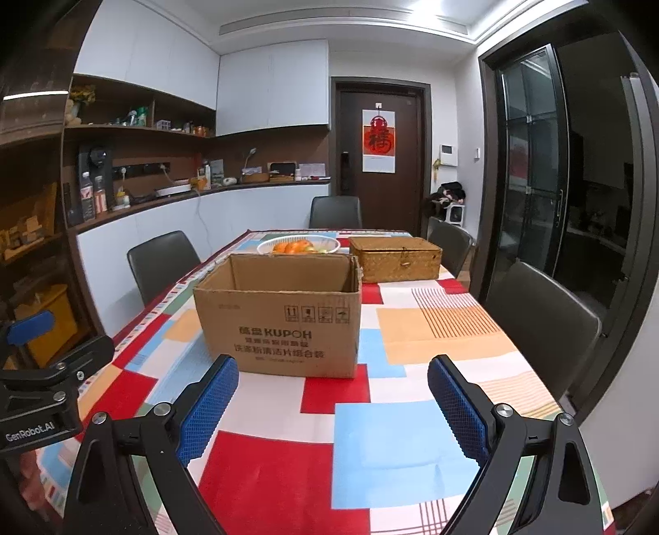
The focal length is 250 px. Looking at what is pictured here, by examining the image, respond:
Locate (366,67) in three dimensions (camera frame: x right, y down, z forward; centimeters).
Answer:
(31.5, -207.1, 176.5)

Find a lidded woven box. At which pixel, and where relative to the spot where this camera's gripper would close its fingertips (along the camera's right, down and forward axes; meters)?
[396, 257], offset (0.169, -0.108, 0.541)

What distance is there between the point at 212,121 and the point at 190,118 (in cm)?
22.4

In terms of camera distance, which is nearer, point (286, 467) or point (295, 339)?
point (286, 467)

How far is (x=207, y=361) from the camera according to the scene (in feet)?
1.277

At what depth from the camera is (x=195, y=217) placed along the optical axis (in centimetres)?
152.9

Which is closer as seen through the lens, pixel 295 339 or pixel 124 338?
pixel 295 339

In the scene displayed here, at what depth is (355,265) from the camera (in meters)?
0.403

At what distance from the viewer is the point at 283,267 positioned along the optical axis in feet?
1.456

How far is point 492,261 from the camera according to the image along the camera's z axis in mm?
1808

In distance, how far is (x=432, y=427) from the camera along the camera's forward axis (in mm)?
274

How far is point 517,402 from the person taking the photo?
0.926 feet

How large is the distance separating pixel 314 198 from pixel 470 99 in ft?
5.561

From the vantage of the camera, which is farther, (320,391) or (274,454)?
(320,391)

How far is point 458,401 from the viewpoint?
7.8 cm

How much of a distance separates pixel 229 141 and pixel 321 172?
1.003 metres

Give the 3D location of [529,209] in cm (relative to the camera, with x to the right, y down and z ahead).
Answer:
(128.5, -48.7, 124.7)

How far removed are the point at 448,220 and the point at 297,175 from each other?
1428 millimetres
